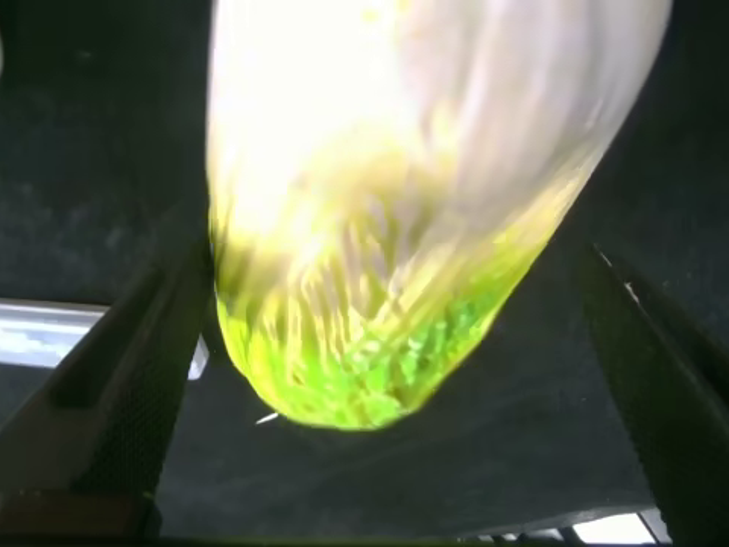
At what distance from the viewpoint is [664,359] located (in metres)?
0.089

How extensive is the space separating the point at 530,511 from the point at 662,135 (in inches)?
10.50

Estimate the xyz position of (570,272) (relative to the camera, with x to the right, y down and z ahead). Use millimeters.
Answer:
(73, 0, 175)

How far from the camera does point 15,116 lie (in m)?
0.159

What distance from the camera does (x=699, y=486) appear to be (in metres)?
0.080

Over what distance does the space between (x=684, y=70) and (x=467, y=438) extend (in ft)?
0.651

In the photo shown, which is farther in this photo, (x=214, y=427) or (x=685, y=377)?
(x=214, y=427)

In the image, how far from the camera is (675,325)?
91 millimetres

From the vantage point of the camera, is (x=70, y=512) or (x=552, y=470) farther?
(x=552, y=470)

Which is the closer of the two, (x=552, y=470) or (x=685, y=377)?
(x=685, y=377)

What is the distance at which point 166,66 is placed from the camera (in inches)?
5.57

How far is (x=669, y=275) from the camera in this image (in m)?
0.171

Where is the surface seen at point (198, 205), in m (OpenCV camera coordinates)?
(-0.059, -0.024, 0.175)

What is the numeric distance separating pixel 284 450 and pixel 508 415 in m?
0.138

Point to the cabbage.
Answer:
(391, 227)

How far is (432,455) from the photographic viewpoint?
0.927 feet

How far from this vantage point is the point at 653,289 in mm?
100

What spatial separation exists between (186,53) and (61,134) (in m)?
0.058
